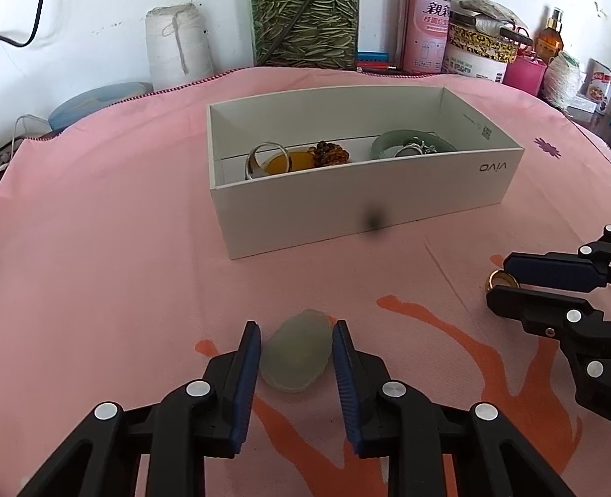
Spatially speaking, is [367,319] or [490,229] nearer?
[367,319]

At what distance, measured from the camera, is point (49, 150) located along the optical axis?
22.0 centimetres

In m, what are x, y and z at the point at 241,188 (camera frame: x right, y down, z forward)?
(-0.026, -0.025, 0.125)

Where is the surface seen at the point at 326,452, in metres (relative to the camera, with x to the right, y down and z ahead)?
(0.008, 0.077, 0.098)

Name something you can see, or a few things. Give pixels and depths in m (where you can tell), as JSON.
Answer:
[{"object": "green jade bangle", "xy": [396, 140]}, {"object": "gold ring", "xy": [502, 280]}, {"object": "white thread spool", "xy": [177, 39]}, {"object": "silver bangle", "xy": [263, 157]}, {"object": "pale green jade pendant", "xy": [295, 351], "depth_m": 0.125}, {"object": "green glass jar", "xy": [329, 25]}]

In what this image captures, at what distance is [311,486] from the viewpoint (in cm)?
8.9

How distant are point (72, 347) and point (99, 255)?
6.1 cm

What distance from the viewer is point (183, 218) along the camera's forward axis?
0.177 metres

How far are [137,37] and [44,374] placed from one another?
14.67 inches

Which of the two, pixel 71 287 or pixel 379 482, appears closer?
pixel 379 482

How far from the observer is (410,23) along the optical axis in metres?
0.293

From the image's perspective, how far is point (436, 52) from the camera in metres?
0.311

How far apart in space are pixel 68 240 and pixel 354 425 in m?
0.208

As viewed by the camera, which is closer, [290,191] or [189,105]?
[290,191]

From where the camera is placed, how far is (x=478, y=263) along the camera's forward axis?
0.154 m

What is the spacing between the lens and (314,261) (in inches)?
6.13

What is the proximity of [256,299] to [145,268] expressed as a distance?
67 mm

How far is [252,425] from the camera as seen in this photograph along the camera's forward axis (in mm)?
105
